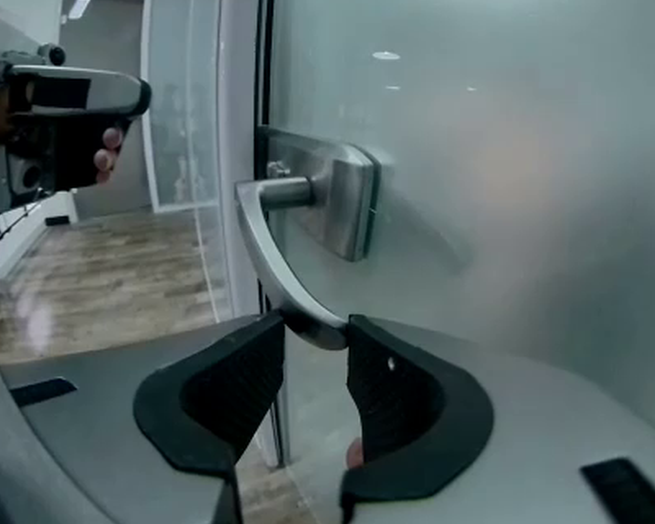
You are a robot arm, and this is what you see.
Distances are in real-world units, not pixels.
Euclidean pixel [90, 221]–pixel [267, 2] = 9 feet
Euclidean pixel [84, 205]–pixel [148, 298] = 5 feet
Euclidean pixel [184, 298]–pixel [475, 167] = 5 feet
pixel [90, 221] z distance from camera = 6 feet
